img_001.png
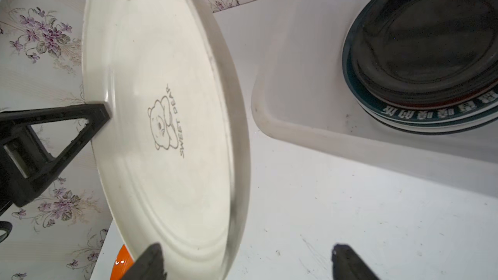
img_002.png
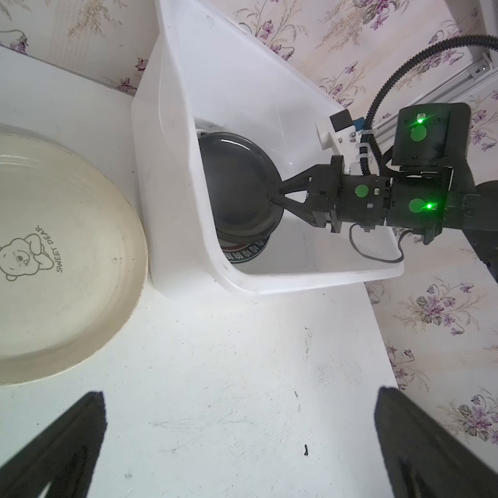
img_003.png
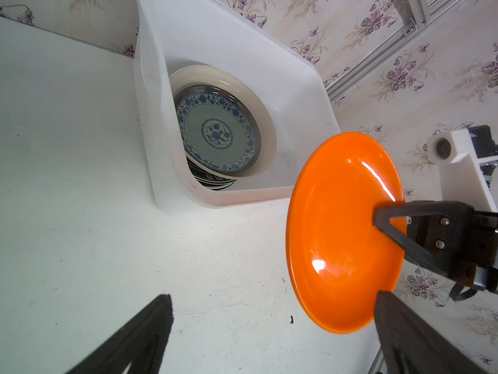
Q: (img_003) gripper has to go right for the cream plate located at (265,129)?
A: no
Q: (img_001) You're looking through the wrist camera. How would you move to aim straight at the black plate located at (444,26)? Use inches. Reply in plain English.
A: Shift it 7.8 inches to the right and 1.6 inches up.
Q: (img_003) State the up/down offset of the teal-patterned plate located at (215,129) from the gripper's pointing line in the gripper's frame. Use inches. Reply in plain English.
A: The teal-patterned plate located at (215,129) is 0.3 inches up.
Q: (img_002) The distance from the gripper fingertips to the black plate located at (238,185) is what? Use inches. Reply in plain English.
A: The gap is 12.7 inches.
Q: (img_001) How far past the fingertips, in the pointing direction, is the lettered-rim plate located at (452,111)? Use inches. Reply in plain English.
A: 5.3 inches in the pointing direction.
